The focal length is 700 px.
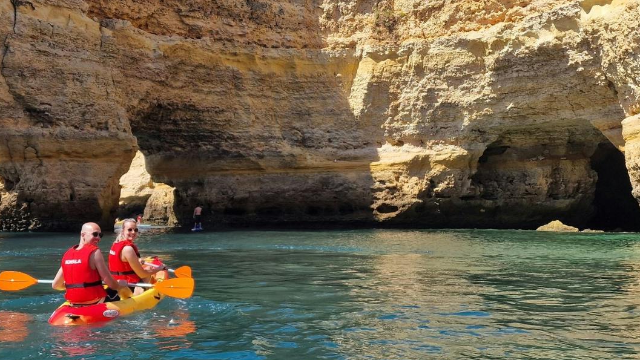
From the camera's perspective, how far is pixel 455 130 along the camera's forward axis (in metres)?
24.4

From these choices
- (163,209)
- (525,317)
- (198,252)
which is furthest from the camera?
(163,209)

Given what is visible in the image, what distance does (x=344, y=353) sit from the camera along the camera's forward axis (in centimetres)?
556

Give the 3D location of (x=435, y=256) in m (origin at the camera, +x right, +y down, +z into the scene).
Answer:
(2.12, 1.41, 13.55)

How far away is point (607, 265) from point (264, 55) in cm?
1641

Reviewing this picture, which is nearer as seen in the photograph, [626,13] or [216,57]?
[626,13]

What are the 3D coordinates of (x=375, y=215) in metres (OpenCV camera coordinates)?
(1.93, 1.21, 25.42)

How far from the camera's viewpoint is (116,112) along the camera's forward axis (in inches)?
847

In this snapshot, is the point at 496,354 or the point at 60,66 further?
the point at 60,66

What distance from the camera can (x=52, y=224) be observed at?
21023 mm

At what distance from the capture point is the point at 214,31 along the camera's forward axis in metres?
24.6

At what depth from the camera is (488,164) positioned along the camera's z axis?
83.9 ft

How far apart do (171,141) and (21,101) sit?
728 cm

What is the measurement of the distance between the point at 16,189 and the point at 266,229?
860cm

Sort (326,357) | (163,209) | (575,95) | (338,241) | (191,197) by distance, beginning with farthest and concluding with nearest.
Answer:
(163,209)
(191,197)
(575,95)
(338,241)
(326,357)

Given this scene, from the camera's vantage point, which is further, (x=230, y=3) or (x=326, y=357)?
(x=230, y=3)

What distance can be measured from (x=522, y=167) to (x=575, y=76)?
14.1 ft

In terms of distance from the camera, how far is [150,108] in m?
23.7

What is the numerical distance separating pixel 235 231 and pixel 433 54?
9158mm

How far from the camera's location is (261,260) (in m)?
12.9

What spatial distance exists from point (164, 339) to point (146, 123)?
64.6ft

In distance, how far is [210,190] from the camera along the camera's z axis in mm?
26676

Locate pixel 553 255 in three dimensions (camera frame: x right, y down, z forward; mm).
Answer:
(4378, 1395, 13864)
